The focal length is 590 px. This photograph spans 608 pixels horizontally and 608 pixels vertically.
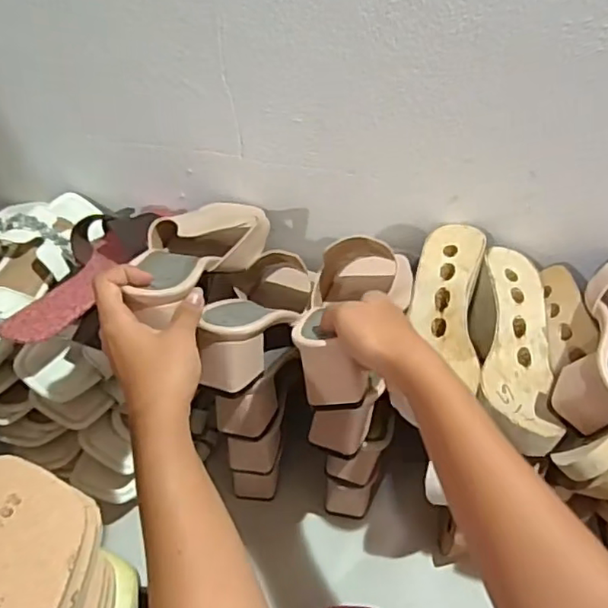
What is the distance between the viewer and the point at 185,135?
0.614m

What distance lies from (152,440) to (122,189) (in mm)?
386

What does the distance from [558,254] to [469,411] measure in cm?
33.6

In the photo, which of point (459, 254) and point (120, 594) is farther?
point (459, 254)

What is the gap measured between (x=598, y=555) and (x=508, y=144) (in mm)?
370

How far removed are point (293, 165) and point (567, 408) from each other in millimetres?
350

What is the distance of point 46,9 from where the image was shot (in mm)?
554

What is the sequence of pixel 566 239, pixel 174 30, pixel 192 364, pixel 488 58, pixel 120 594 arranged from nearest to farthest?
pixel 120 594, pixel 192 364, pixel 488 58, pixel 174 30, pixel 566 239

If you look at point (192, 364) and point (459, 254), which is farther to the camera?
point (459, 254)

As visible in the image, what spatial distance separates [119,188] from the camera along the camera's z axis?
684mm

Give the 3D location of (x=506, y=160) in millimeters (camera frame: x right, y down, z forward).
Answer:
(192, -135, 551)

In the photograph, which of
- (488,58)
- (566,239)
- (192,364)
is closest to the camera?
(192,364)

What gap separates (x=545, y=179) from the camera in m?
0.553

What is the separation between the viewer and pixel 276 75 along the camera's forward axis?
54.2 centimetres

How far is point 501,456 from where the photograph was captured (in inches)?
13.29

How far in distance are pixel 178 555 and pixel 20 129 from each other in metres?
0.512

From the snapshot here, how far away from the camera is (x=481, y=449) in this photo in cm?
34.3

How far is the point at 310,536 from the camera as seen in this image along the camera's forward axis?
2.031ft

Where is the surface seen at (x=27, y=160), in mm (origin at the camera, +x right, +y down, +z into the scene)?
(-304, -159, 688)

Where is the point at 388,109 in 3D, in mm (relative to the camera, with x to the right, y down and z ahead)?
(78, -177, 542)

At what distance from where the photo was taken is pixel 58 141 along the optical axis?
0.663m

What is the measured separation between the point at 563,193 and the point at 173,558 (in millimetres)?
464

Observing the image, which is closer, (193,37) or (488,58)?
(488,58)
